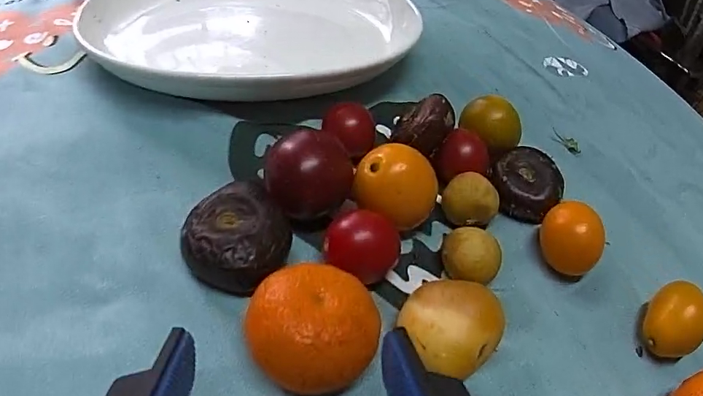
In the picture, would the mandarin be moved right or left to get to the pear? right
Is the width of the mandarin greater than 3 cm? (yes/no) yes
